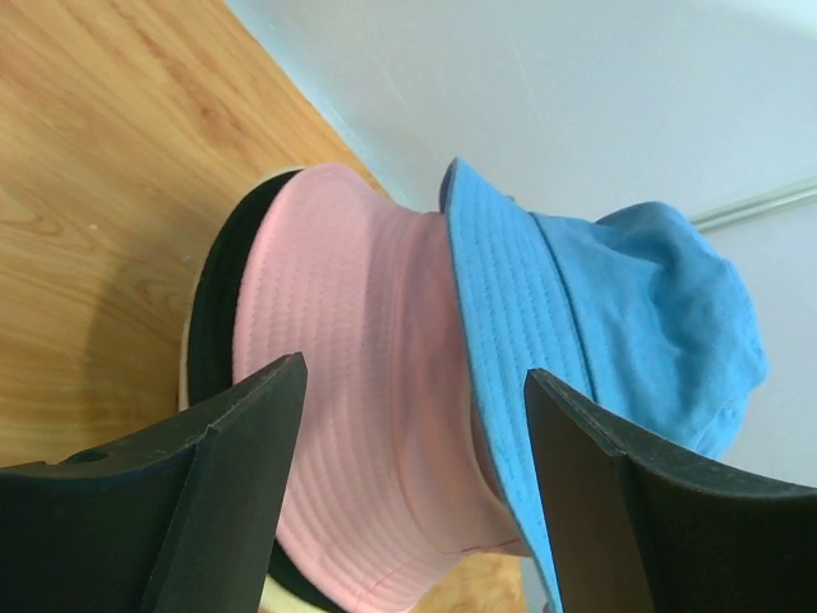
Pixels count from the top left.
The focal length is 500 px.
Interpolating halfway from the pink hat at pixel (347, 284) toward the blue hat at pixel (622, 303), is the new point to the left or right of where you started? right
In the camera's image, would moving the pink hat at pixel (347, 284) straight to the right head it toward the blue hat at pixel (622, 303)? yes
